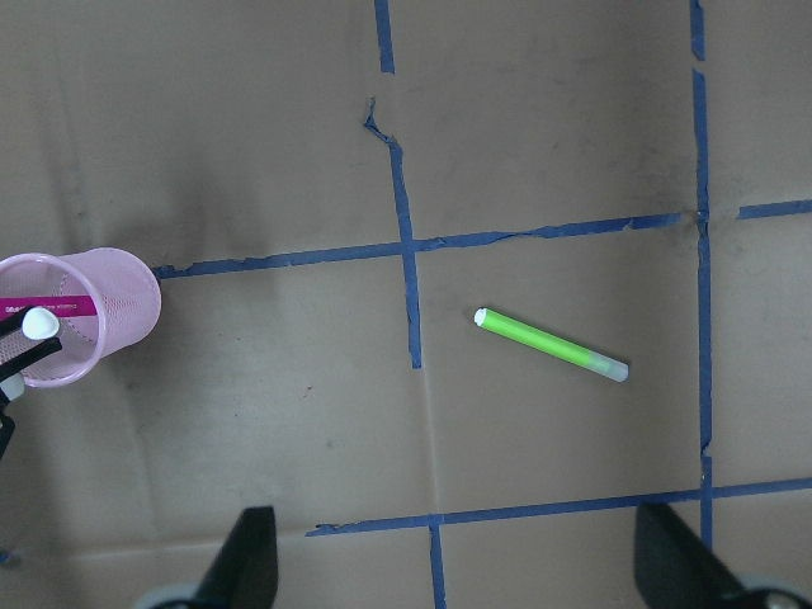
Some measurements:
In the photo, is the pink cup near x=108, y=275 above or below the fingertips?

The pink cup near x=108, y=275 appears above the fingertips in the photo.

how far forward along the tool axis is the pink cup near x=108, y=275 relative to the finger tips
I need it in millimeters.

Close to 260 millimeters.

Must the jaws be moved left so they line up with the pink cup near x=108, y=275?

Yes

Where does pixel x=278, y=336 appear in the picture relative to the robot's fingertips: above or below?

In the picture, pixel x=278, y=336 is above the robot's fingertips.

